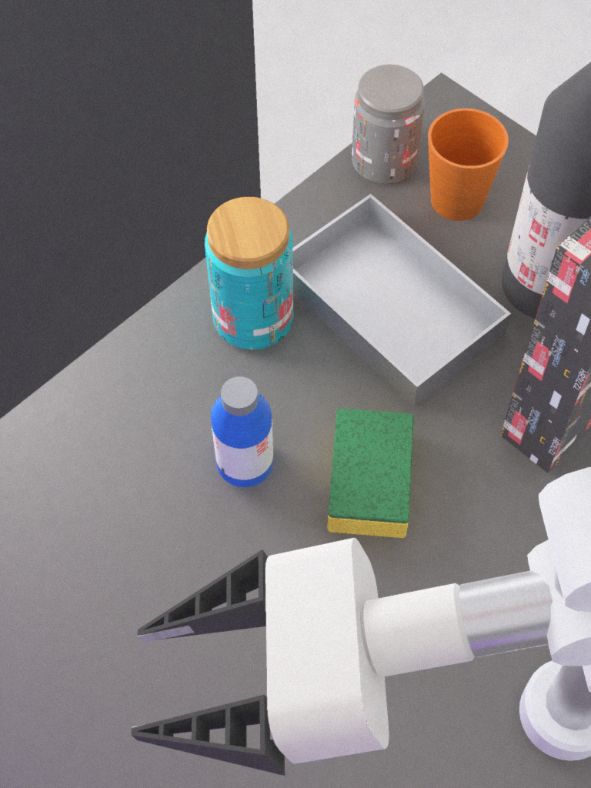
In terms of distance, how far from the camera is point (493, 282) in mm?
1179

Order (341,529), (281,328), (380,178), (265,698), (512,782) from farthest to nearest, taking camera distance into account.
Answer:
(380,178), (281,328), (341,529), (512,782), (265,698)

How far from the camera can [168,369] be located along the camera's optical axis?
1.128 metres

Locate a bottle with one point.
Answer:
(242, 433)

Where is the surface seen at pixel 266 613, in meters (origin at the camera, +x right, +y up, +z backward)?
(-0.017, -0.133, -0.719)

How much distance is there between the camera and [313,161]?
2.187m

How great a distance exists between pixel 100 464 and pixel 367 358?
26.8 cm

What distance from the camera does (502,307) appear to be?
112.1cm

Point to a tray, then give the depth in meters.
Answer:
(395, 298), 1.165 meters

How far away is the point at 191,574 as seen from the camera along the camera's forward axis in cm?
102.2

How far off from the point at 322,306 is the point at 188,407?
160 millimetres

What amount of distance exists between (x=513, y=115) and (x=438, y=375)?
1.289m

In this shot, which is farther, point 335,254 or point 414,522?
point 335,254

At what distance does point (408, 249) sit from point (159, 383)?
0.285 metres

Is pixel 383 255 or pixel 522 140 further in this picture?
pixel 522 140

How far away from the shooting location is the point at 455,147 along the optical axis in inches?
47.52

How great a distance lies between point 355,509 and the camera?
101.2 cm

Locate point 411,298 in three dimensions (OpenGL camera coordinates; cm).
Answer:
(11.3, 9.4, -116.6)

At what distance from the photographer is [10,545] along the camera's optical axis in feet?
3.401
